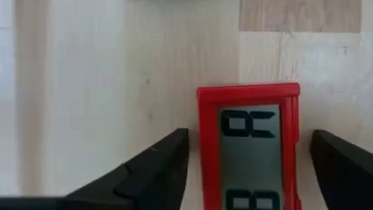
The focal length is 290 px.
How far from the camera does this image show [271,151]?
0.093m

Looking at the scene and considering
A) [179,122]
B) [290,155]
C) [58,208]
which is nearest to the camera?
[58,208]

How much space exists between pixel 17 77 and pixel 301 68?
0.112m

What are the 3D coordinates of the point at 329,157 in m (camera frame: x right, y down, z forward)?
(0.045, 0.017, 0.086)

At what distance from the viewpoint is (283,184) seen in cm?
9.4

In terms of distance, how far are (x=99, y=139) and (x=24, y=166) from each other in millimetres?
33

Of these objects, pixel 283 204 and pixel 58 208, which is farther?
pixel 283 204

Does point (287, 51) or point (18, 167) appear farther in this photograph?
point (18, 167)

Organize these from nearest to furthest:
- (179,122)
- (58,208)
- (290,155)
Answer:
(58,208) < (290,155) < (179,122)

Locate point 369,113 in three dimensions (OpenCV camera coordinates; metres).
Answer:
(0.070, 0.003, 0.101)

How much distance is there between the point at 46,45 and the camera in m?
0.118

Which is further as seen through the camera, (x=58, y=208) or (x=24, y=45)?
(x=24, y=45)

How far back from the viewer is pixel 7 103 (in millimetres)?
123

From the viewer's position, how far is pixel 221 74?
10.8 cm

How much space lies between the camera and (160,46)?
0.111 metres

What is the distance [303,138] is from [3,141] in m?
0.120

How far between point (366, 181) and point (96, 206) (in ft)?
0.203

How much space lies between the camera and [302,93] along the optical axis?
104 millimetres

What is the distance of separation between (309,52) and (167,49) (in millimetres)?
54

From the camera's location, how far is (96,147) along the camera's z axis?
11.9 centimetres

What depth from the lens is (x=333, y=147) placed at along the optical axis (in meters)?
0.083

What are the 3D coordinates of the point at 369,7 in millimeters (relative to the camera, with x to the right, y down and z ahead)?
(69, -37, 97)

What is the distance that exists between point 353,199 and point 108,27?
0.102 metres
